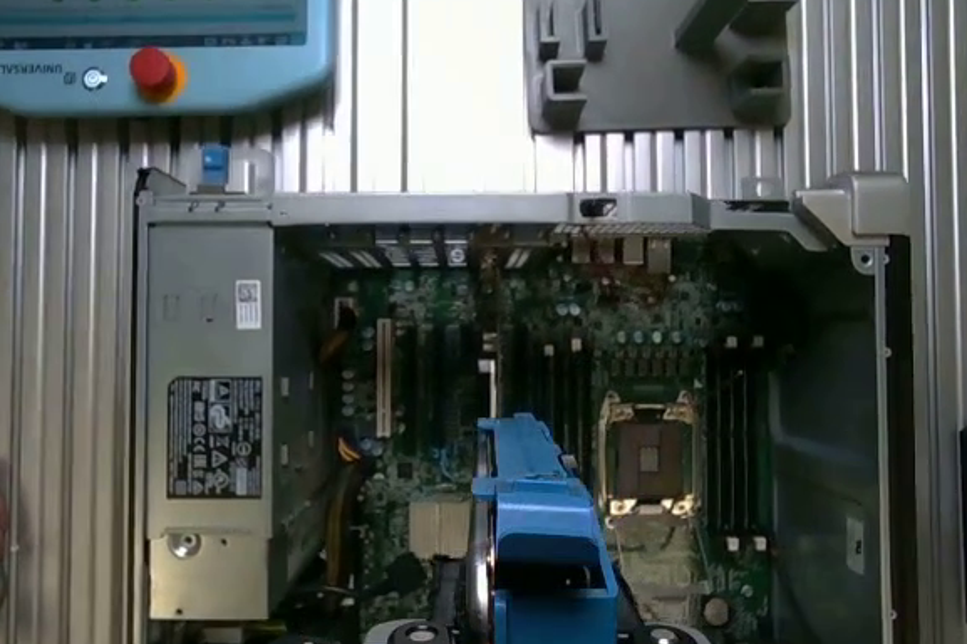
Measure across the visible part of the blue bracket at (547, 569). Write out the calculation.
Real size ≈ 2.0 cm
Edge pixels: (494, 575), (611, 564)
Size in pixels = sqrt((611 - 494)^2 + (575 - 564)^2) = 118 px
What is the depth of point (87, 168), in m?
0.523
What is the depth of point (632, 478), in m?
0.495
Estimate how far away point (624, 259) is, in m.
0.477
